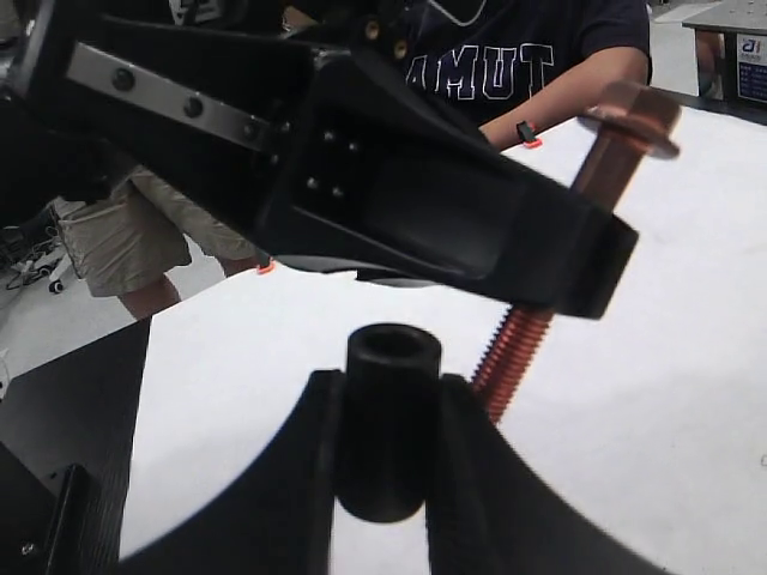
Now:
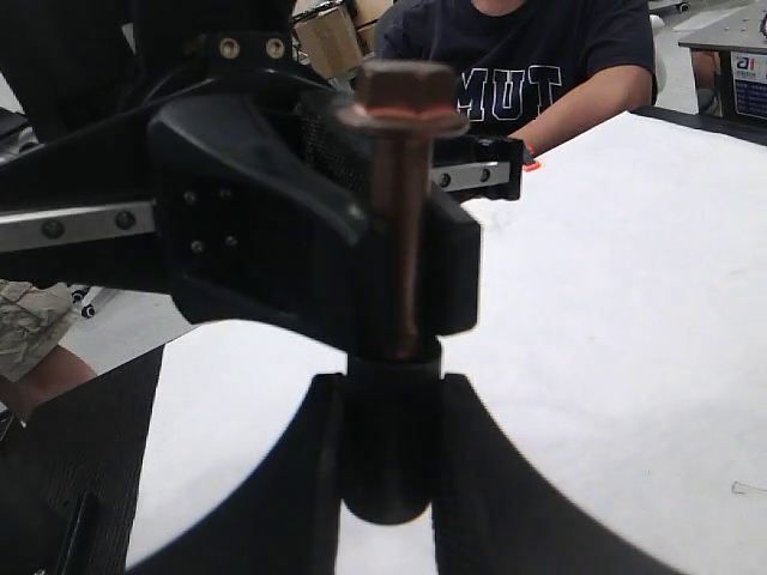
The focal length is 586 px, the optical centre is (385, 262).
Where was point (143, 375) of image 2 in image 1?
[130, 345]
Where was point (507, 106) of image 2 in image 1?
[498, 84]
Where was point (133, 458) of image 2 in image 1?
[123, 429]
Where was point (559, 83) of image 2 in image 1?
[551, 63]
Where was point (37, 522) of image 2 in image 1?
[24, 493]
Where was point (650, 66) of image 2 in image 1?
[646, 48]
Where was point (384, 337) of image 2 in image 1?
moved
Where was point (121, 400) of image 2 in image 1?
[107, 371]
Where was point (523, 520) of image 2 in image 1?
on the gripper
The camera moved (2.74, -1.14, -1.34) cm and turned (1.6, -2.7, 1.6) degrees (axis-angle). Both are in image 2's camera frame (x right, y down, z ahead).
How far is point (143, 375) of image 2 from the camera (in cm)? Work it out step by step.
Match in image 1: (130, 345)
Lens distortion: small
With the camera's turn undone = (130, 345) rotated by (-1.6, 2.7, -1.6) degrees = (164, 367)
Disparity in x = 164 - 143 = 21 px
Pixels from centre = 164 - 385 = -221 px
Depth = (focal length * move right - pixels from centre * move ahead) / disparity = (586 * 2.74 - (-221) * (-1.34)) / 21 = (1605.64 - 296.14) / 21 = 1309.5 / 21 = 62.4 cm
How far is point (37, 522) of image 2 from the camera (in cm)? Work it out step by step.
Match in image 1: (24, 493)
Lens distortion: small
With the camera's turn undone = (24, 493) rotated by (-1.6, 2.7, -1.6) degrees = (64, 515)
Disparity in x = 64 - 37 = 27 px
Pixels from centre = 64 - 385 = -321 px
Depth = (focal length * move right - pixels from centre * move ahead) / disparity = (586 * 2.74 - (-321) * (-1.34)) / 27 = (1605.64 - 430.14) / 27 = 1175.5 / 27 = 43.5 cm
